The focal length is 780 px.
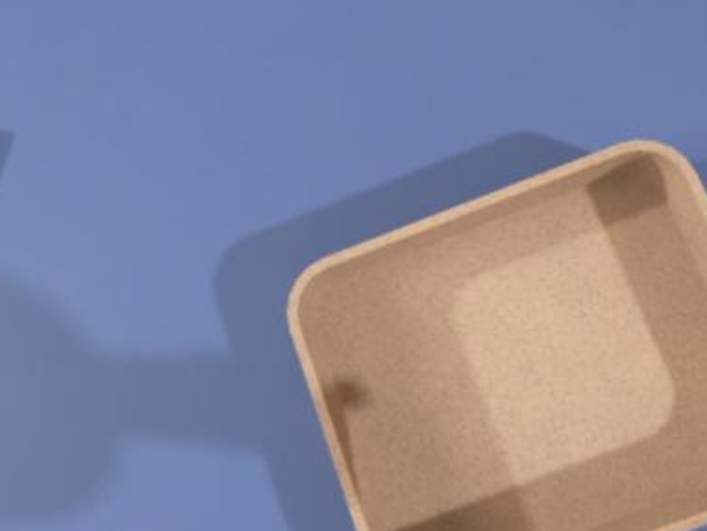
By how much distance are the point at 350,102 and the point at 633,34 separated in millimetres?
102

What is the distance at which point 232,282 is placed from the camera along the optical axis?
273mm

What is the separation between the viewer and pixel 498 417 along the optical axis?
0.818 ft

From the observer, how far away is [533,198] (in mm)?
247

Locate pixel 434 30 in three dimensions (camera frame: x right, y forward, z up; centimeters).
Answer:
(2.9, 27.4, 8.4)

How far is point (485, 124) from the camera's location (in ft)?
0.874

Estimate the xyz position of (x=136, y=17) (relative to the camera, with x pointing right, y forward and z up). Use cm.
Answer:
(-8.2, 29.4, 9.4)

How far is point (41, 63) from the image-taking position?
298 millimetres

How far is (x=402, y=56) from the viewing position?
0.275 meters

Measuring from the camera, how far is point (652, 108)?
25.8 centimetres

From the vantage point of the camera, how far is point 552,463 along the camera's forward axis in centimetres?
24.5

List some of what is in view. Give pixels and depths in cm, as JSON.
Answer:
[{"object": "tray", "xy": [550, 374], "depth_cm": 24.9}]
